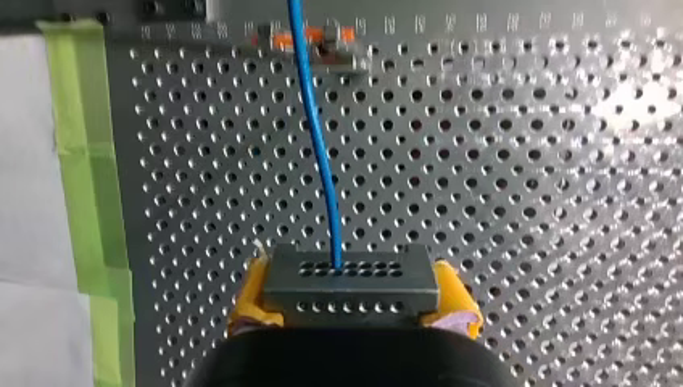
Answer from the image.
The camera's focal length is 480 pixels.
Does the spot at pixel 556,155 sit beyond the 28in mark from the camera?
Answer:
no
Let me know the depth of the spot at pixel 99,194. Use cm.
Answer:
39.5cm
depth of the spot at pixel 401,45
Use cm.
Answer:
33.2cm
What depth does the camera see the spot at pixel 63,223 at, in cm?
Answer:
40.7cm
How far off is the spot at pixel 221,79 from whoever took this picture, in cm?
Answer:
35.7cm
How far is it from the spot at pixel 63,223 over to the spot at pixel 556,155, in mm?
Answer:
389mm
